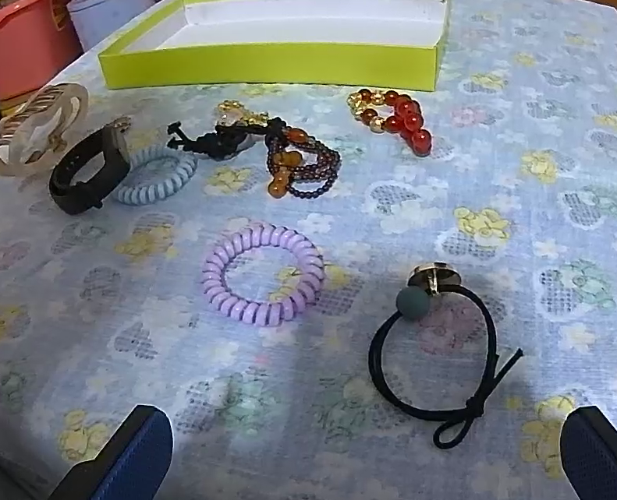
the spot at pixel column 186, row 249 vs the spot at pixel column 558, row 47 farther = spot at pixel column 558, row 47
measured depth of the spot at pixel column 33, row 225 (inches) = 10.2
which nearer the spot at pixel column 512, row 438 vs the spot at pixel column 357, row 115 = spot at pixel column 512, row 438
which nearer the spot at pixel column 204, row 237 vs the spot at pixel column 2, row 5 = spot at pixel column 204, row 237
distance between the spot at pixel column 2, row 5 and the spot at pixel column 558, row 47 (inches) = 39.2
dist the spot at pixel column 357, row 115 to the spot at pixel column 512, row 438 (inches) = 8.3
